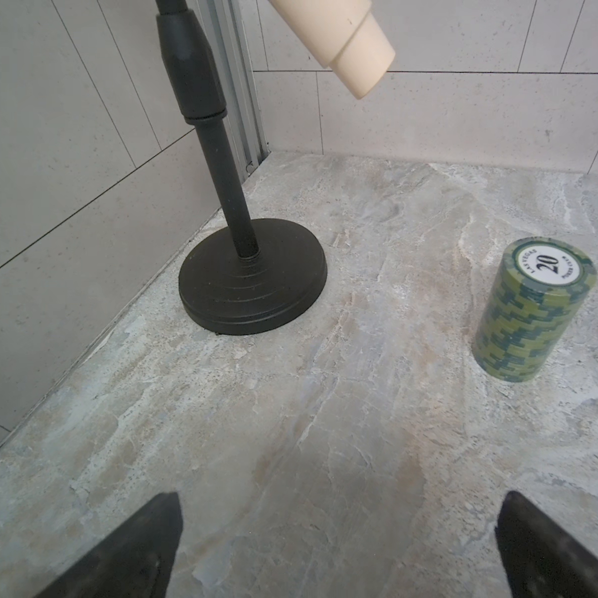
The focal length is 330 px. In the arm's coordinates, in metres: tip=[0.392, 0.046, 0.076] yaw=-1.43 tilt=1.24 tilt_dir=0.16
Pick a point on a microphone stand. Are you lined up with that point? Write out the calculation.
Microphone stand: at (251, 280)
Going straight down, the gripper lands at: (349, 556)
Error right in the image ≈ -0.066 m
Error up in the image ≈ 0.155 m
Image right, in the arm's axes = (cos(yaw), sin(yaw)) = (cos(-1.43), sin(-1.43)) = (0.140, -0.990)
Image up, in the arm's axes = (-sin(yaw), cos(yaw)) = (0.990, 0.140)
Move = error right · image right + error up · image up = -0.066 · (0.140, -0.990) + 0.155 · (0.990, 0.140) = (0.144, 0.087) m
Goal = tip + move = (0.392, 0.046) + (0.144, 0.087) = (0.536, 0.133) m
Length of the move = √(0.144² + 0.087²) = 0.168 m
Lined up (within 0.02 m)? 0.168 ≥ 0.02, so no
